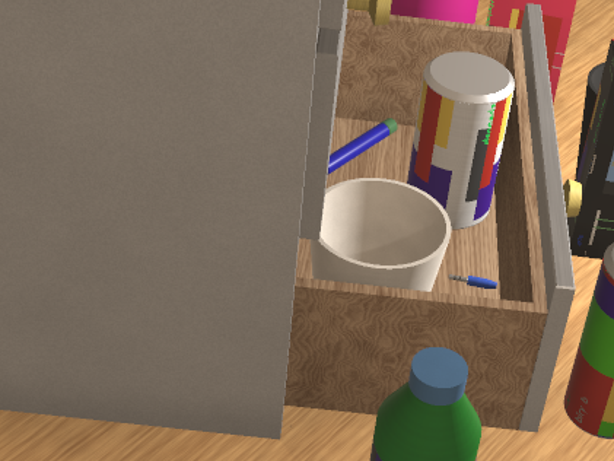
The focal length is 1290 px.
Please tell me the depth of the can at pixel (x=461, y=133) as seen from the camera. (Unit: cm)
90.9cm.
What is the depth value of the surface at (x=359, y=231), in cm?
85.4cm.
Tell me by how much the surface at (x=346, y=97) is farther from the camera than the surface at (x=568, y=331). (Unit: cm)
14.8cm.
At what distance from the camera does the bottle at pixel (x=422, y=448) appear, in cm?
67.8cm.
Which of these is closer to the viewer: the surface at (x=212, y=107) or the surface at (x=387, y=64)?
The surface at (x=212, y=107).
